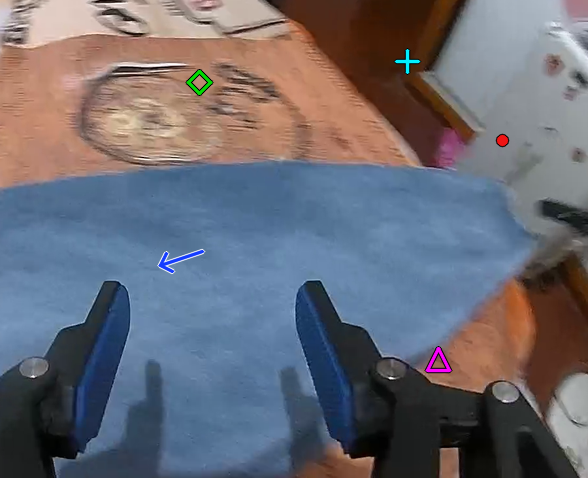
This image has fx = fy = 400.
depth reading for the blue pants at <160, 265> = 21 centimetres
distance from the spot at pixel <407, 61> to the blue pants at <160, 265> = 165 centimetres
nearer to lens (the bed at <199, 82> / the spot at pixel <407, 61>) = the bed at <199, 82>
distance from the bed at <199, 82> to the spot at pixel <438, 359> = 34 centimetres
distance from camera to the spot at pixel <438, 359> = 27 centimetres
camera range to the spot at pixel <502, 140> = 89 centimetres
